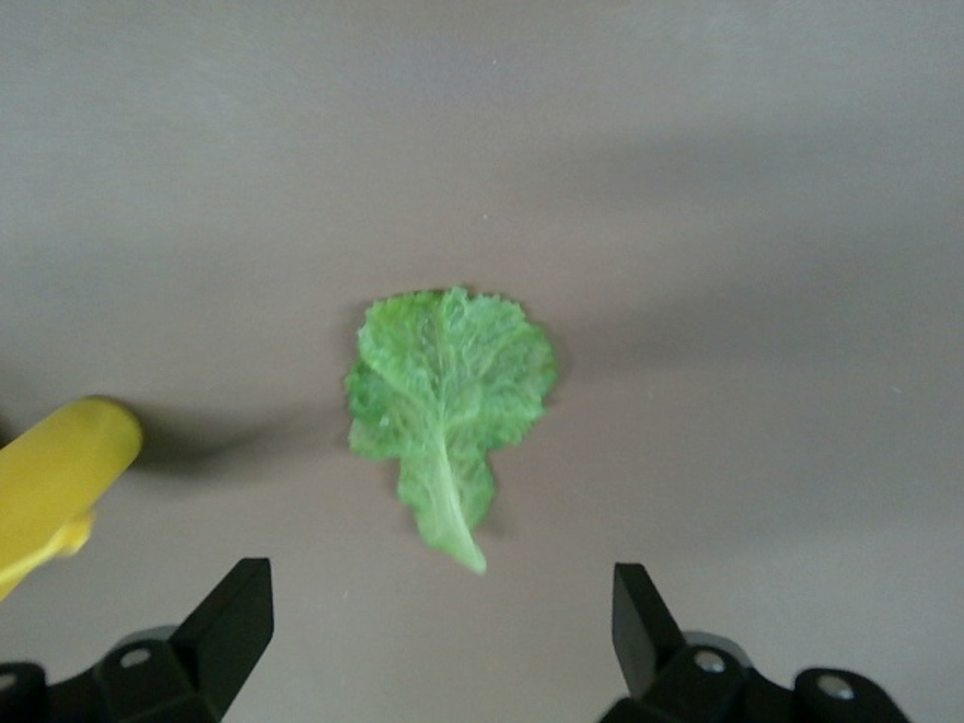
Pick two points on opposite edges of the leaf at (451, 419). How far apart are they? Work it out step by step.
Physical size ~ 10.7 cm
Edge pixels: (345, 380), (515, 444)
Apparent size = sqrt((515 - 345)**2 + (444 - 380)**2) = 182 px
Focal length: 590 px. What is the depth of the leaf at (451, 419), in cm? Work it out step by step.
Distance from the camera = focal length * physical size / apparent size = 590 * 10.7 / 182 = 34.7 cm
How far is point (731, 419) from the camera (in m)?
0.36
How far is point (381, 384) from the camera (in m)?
0.33
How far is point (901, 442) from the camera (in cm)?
37.4
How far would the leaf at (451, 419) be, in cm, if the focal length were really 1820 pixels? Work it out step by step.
Distance from the camera = focal length * physical size / apparent size = 1820 * 10.7 / 182 = 107.0 cm
